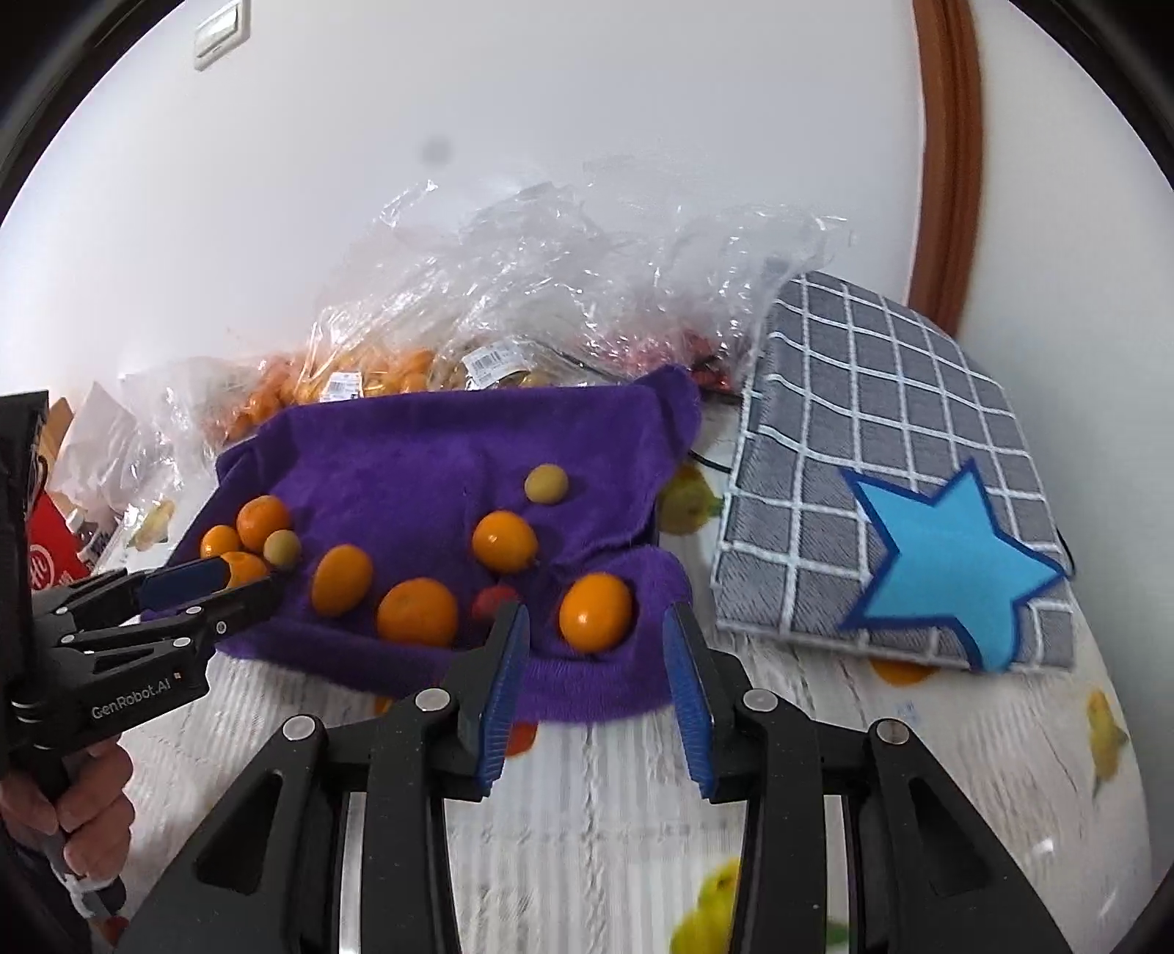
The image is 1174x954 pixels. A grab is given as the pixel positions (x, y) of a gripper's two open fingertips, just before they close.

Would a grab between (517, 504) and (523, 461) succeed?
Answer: No

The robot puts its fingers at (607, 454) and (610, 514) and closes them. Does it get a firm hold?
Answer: No

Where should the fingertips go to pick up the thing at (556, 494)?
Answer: [[515, 516], [577, 470]]

